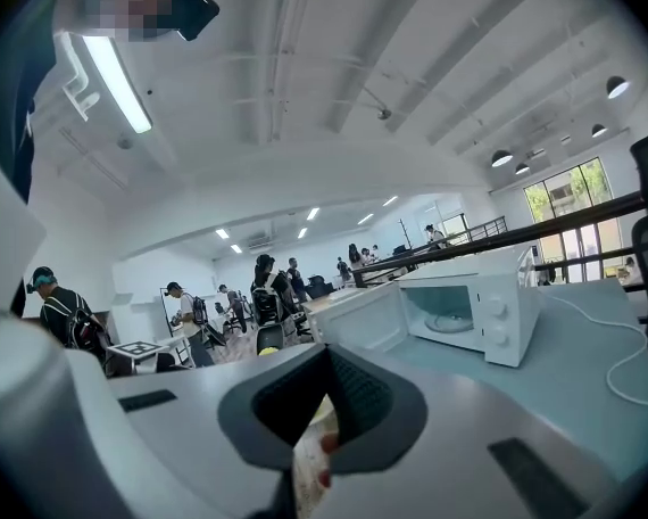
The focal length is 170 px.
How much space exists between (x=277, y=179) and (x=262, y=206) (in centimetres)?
52.9

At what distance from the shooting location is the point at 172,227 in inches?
78.95

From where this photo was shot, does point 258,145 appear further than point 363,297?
Yes

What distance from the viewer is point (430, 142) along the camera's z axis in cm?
362.0

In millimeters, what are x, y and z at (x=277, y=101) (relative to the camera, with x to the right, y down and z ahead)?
(-620, -2081, 1761)

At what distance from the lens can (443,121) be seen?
290.6 centimetres

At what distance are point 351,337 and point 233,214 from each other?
2.371m

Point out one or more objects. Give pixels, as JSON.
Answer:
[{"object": "microwave", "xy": [470, 309]}]

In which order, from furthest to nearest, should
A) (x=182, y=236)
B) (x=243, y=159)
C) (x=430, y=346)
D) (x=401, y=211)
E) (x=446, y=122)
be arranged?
(x=401, y=211)
(x=446, y=122)
(x=243, y=159)
(x=182, y=236)
(x=430, y=346)

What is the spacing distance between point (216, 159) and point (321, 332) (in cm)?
308.4

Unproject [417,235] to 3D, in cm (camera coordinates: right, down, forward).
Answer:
(272.5, -71.4, 458.8)

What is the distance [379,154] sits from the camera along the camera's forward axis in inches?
124.39

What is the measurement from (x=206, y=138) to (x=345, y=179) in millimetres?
2381

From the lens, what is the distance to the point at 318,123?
265.8 cm

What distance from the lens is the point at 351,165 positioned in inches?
114.78

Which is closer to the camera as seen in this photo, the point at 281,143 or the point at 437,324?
the point at 437,324

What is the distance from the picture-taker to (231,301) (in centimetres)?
487.7

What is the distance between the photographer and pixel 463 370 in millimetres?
338
